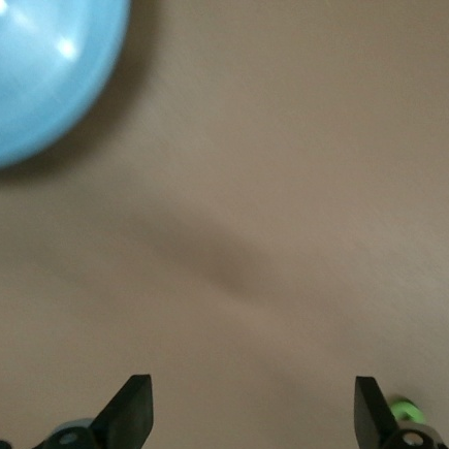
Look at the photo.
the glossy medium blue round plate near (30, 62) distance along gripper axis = 67 millimetres
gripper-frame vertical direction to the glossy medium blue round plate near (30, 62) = up
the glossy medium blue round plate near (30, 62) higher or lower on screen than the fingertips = higher
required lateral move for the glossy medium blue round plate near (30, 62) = left
